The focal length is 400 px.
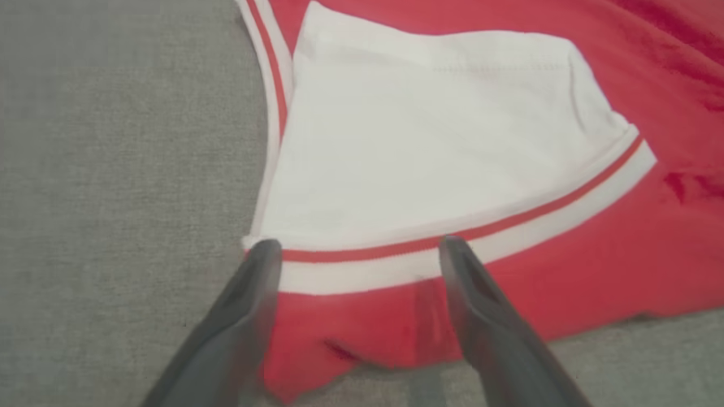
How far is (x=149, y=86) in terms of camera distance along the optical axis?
0.533ft

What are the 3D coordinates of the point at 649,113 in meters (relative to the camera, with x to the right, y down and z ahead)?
(0.133, -0.042, 0.182)

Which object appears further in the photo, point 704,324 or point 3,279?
point 704,324

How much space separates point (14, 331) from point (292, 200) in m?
0.087

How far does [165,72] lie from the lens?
16.8 cm

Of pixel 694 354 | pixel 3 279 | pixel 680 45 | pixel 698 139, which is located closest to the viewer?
pixel 3 279

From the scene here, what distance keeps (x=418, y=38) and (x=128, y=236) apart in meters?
0.143

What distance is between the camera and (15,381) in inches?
3.98

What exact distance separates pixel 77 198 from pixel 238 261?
5.8 cm

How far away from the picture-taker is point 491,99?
0.543 ft

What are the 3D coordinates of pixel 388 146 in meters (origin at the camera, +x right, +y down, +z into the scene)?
(0.010, -0.021, 0.151)

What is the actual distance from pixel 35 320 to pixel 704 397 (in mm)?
214

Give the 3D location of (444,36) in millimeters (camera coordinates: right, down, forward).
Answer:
(37, -76, 184)

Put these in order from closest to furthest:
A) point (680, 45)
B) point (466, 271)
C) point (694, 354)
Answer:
point (466, 271)
point (694, 354)
point (680, 45)

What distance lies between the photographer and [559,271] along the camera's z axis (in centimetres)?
13.3

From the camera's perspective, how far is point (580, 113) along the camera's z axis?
0.162 meters

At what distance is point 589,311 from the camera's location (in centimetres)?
13.0

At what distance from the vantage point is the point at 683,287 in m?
0.139

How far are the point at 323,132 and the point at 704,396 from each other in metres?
0.164

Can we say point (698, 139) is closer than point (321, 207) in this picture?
No

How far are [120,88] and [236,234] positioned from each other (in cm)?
8.3

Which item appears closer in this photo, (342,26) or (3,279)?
(3,279)

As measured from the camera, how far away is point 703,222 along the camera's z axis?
0.149 metres
